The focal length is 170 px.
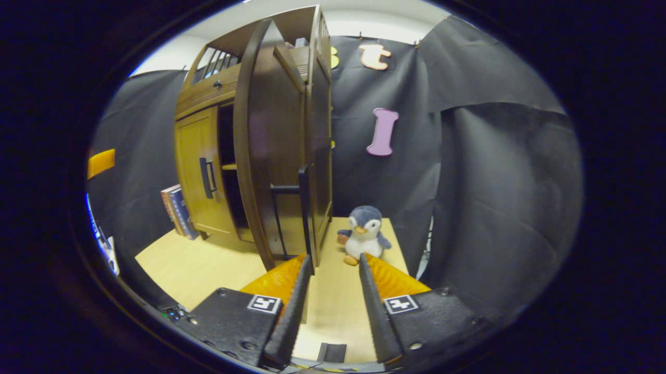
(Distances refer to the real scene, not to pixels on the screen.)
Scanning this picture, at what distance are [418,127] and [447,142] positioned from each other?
0.679ft

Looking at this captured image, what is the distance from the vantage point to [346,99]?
2.607 ft

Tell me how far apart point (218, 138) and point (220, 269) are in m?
0.45

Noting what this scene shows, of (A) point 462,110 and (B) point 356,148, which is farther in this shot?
(B) point 356,148

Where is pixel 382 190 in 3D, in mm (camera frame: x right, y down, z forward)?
(287, 0, 954)

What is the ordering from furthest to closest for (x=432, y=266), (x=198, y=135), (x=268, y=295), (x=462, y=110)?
(x=432, y=266), (x=462, y=110), (x=198, y=135), (x=268, y=295)

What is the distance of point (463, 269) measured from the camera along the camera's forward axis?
0.48m

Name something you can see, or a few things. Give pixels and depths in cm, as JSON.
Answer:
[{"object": "toy penguin", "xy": [363, 234], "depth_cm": 49.3}]

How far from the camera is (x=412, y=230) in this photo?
1000 millimetres

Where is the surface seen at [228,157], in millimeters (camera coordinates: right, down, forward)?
(-304, -110, 400)

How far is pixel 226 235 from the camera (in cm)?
46.1

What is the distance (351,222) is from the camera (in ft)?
1.68

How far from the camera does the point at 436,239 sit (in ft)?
2.64

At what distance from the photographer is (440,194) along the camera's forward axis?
2.684 ft

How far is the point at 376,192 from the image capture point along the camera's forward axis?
962 mm

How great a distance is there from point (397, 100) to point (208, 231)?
115.7 centimetres

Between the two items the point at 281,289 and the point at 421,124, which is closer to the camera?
the point at 281,289

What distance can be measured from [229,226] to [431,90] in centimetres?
123.0
